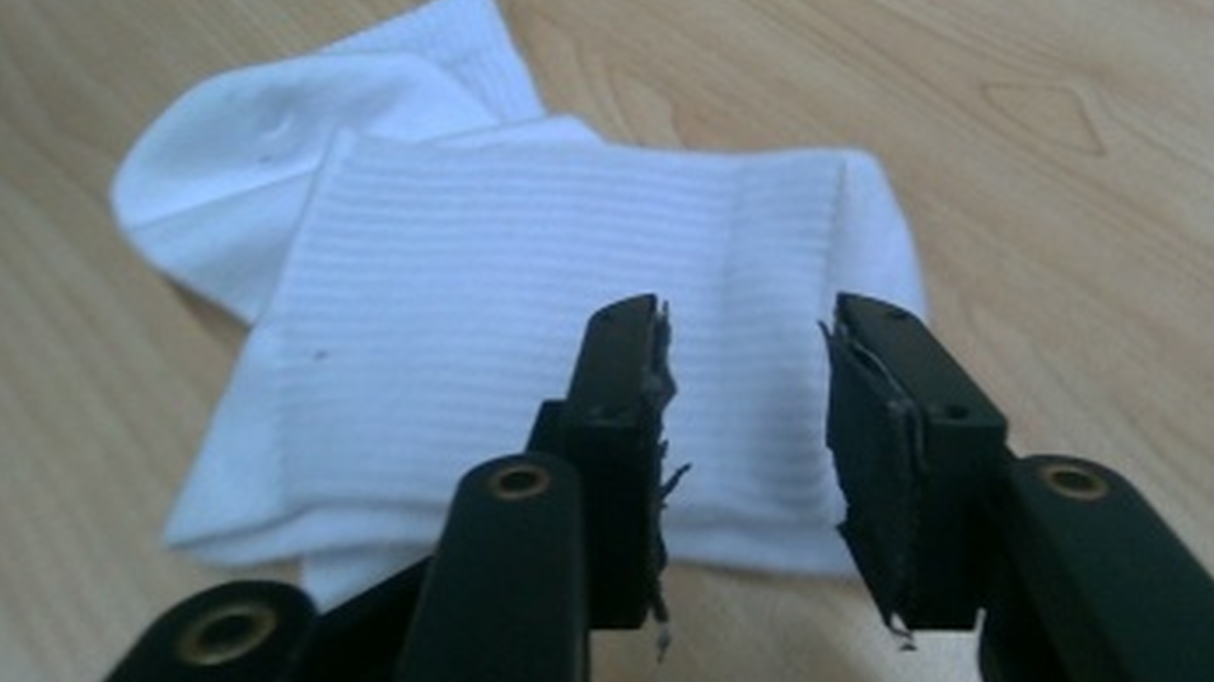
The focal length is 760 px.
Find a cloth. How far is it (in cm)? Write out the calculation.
Location: (358, 194)
Edges: (223, 305), (915, 267)
Size in pixels = √((915 − 223)² + (305 − 267)²) = 693 px
True size ≈ 14.8 cm
Distance from the camera = focal length × true size ÷ size in pixels = 760 × 14.8 ÷ 693 = 16.2 cm
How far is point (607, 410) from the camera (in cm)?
7.7
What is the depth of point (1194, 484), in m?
0.137
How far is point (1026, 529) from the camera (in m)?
0.066
